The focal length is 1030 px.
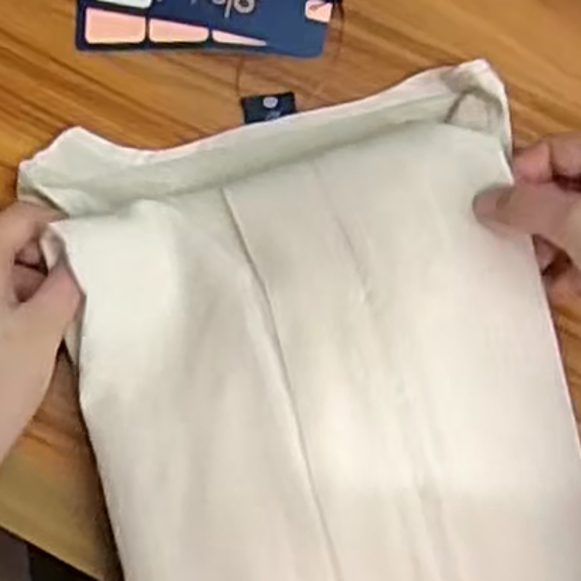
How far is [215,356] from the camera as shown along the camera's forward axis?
43.8 cm

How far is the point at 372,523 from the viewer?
432 millimetres

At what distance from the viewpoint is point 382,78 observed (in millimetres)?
494

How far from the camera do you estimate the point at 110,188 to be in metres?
0.466

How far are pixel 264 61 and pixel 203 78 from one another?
0.030 meters

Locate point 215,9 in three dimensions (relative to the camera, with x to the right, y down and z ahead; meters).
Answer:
(-0.036, -0.135, 0.487)

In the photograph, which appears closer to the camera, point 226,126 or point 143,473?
point 143,473

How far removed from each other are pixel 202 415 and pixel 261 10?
0.197 m

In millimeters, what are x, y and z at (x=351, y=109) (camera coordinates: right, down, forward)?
(29, -86, 489)

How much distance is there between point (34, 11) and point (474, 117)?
0.217m

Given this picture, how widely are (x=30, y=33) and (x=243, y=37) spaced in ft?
0.340

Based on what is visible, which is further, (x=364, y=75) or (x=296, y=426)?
(x=364, y=75)

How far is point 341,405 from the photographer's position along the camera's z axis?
1.432 ft

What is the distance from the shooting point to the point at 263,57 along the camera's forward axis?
49.1 centimetres

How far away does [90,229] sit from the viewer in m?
0.433

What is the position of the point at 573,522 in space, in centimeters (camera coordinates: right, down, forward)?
(11.8, 9.7, 45.1)

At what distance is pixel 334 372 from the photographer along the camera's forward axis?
1.436 feet

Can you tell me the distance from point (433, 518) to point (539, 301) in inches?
4.02

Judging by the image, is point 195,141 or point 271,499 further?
point 195,141

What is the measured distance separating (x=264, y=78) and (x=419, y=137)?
0.082 meters

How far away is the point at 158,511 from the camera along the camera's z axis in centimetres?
43.1
